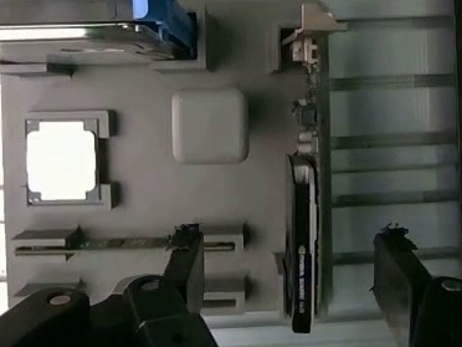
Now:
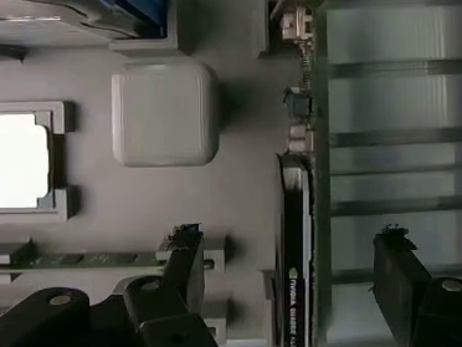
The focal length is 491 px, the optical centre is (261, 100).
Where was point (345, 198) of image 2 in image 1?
[344, 192]
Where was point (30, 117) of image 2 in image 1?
[80, 124]
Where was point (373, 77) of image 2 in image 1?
[367, 89]
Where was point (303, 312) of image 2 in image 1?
[310, 284]
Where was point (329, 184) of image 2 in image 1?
[330, 180]
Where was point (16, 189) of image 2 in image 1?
[69, 184]
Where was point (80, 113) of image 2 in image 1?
[120, 121]
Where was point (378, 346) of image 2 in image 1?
[373, 317]
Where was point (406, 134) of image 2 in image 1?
[395, 138]
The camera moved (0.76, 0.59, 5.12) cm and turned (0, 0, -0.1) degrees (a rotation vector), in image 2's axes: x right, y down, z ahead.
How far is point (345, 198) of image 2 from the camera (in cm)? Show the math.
Same point in image 1: (344, 192)
Lens distortion: small
Corrected for the turn = (344, 192) rotated by (0, 0, 0.1) degrees = (344, 192)
Shift in y = 192 − 198 = -6 px, too small to triangulate
Depth ≈ 28.1 cm
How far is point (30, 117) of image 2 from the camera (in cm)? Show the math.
Same point in image 1: (80, 124)
Lens distortion: small
Corrected for the turn = (80, 124) rotated by (0, 0, 0.1) degrees = (80, 124)
Shift in x = 80 − 30 = 50 px
Pixels from centre = 80 − 261 = -181 px
Depth = (focal length × move right − pixels from centre × move ahead) ÷ shift = (491 × 0.76 − (-181) × 5.12) ÷ 50 = (373.16 − (-926.72)) ÷ 50 = 1299.88 ÷ 50 = 26.0 cm
